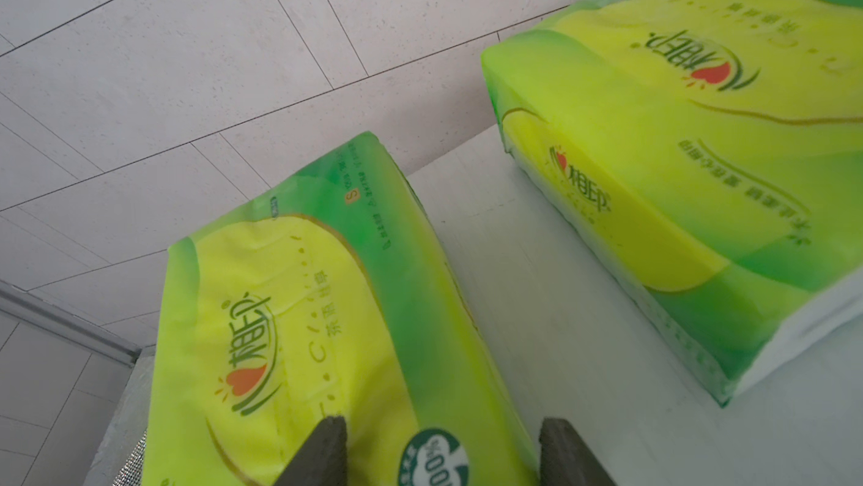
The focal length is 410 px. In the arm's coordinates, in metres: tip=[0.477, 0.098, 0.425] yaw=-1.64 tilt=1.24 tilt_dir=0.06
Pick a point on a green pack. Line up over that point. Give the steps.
Green pack: at (318, 321)
Going straight down, the gripper lands at: (445, 435)
Error right in the picture ≈ -0.035 m
Error up in the picture ≈ 0.029 m
Picture right, in the arm's axes = (cos(yaw), sin(yaw)) = (cos(-1.64), sin(-1.64)) = (-0.069, -0.998)
Picture up, in the arm's axes = (-sin(yaw), cos(yaw)) = (0.998, -0.069)
Move = error right * picture right + error up * picture up = -0.035 * (-0.069, -0.998) + 0.029 * (0.998, -0.069) = (0.031, 0.033) m
Target = tip + move = (0.477, 0.098) + (0.031, 0.033) = (0.508, 0.131) m
Distance to move = sqrt(0.031^2 + 0.033^2) = 0.045 m
Lined up before the move (within 0.02 m)? 0.045 >= 0.02, so no
